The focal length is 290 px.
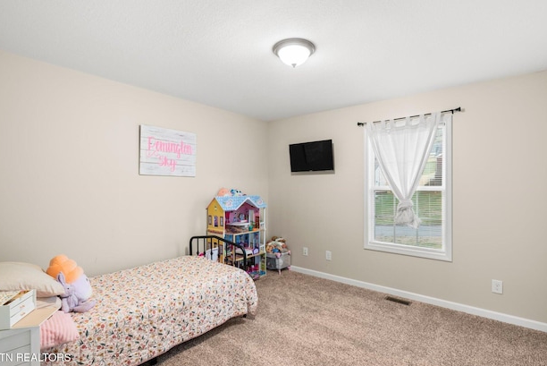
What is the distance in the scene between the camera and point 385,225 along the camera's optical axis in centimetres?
362

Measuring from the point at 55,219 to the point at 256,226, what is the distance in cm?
234

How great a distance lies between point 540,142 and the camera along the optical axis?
2.61 meters

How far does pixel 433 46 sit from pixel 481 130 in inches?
48.9

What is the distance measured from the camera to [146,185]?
3.21m

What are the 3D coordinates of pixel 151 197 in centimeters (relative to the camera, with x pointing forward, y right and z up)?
(326, -137, -16)

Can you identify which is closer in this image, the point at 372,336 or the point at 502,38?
the point at 502,38

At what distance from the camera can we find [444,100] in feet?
10.2

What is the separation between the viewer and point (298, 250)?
174 inches

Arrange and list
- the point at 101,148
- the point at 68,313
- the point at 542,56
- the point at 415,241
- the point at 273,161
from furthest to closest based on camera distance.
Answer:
the point at 273,161, the point at 415,241, the point at 101,148, the point at 542,56, the point at 68,313

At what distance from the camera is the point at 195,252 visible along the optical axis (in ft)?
12.1

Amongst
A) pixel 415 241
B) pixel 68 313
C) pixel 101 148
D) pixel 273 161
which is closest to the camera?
pixel 68 313

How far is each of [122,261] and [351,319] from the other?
7.90ft

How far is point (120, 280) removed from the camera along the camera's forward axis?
257 centimetres

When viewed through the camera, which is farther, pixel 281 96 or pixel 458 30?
pixel 281 96

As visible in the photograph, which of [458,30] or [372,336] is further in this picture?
[372,336]

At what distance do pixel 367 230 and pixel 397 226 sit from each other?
1.17ft

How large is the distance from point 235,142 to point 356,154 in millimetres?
1722

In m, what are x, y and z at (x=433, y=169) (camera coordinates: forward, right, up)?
(3.25, 1.82, 0.15)

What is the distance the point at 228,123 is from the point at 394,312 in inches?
123

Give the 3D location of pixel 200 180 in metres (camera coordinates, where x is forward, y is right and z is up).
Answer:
(3.78, -0.95, 0.03)

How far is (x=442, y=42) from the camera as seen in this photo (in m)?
2.12

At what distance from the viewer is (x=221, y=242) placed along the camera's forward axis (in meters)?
3.65
